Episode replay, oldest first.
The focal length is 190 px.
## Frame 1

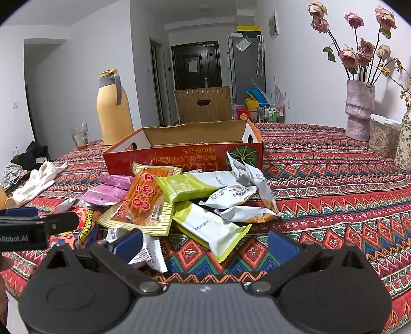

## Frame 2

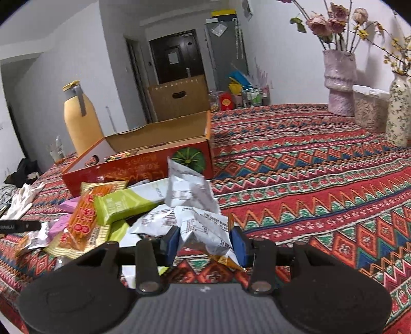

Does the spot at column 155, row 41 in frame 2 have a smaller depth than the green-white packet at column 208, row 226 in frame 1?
No
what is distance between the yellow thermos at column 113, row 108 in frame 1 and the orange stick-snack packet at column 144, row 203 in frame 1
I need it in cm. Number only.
57
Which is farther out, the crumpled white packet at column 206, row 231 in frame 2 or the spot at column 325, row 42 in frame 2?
spot at column 325, row 42 in frame 2
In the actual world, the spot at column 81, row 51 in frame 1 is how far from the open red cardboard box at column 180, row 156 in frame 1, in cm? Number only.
348
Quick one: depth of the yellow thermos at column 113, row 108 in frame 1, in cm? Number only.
63
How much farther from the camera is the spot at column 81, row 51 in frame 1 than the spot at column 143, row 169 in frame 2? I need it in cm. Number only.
177
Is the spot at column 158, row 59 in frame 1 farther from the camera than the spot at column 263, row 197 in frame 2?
Yes
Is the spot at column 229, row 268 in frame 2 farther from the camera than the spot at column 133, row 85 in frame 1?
No
